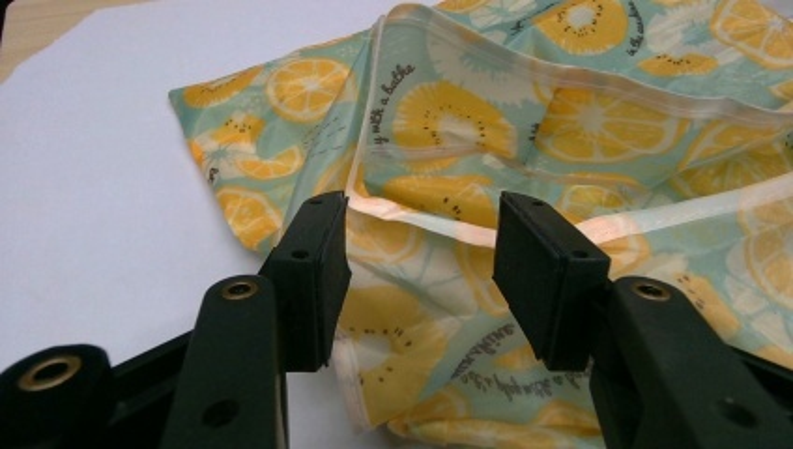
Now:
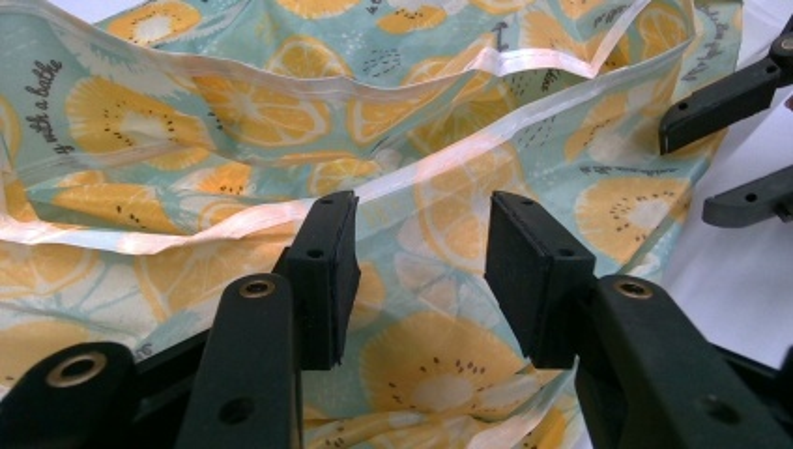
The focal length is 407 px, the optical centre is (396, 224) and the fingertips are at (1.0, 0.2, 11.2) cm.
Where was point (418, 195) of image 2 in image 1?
[742, 222]
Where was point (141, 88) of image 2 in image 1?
[487, 95]
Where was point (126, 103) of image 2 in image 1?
[451, 107]
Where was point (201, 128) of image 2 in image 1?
[510, 136]
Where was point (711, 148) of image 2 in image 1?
out of view
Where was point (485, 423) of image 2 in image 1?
out of view
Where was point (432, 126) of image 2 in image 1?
[700, 168]
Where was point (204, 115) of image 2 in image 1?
[528, 124]
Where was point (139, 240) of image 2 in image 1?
[469, 230]
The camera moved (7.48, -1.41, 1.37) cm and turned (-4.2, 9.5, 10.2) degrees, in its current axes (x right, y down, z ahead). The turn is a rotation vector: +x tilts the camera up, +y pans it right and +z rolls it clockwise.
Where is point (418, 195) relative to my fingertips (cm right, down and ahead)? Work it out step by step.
In image 1: (742, 222)
Lens distortion: small
Without the rotation = (742, 222) rotated by (4.2, -9.5, -10.2) degrees = (634, 145)
Parallax in x = 634 - 418 = 216 px
Pixels from centre = 634 - 396 = 238 px
Depth = (focal length · move right - pixels from centre · move ahead) / parallax = (407 · 7.48 - 238 · 1.37) / 216 = (3044.36 - 326.06) / 216 = 2718.3 / 216 = 12.6 cm
Right of the camera = (x - centre x) · depth / focal length = (418 - 396) · 12.6 / 407 = 0.7 cm
Down from the camera = (y - centre y) · depth / focal length = (195 - 224) · 12.6 / 407 = -0.9 cm
From the fingertips = (right, down, depth) - fingertips = (0.7, -0.9, 12.6) - (1.0, 0.2, 11.2) = (-0.3, -1.1, 1.4) cm
Would the fingertips close on that exact spot? no
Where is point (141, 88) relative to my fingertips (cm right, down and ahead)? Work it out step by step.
In image 1: (487, 95)
Lens distortion: small
Without the rotation = (487, 95) rotated by (4.2, -9.5, -10.2) degrees = (393, 56)
Parallax in x = 393 - 141 = 252 px
Pixels from centre = 393 - 396 = -3 px
Depth = (focal length · move right - pixels from centre · move ahead) / parallax = (407 · 7.48 - (-3) · 1.37) / 252 = (3044.36 - (-4.11)) / 252 = 3048.47 / 252 = 12.1 cm
Right of the camera = (x - centre x) · depth / focal length = (141 - 396) · 12.1 / 407 = -7.6 cm
Down from the camera = (y - centre y) · depth / focal length = (88 - 224) · 12.1 / 407 = -4.0 cm
From the fingertips = (right, down, depth) - fingertips = (-7.6, -4.0, 12.1) - (1.0, 0.2, 11.2) = (-8.6, -4.2, 0.9) cm
Would the fingertips close on that exact spot? no
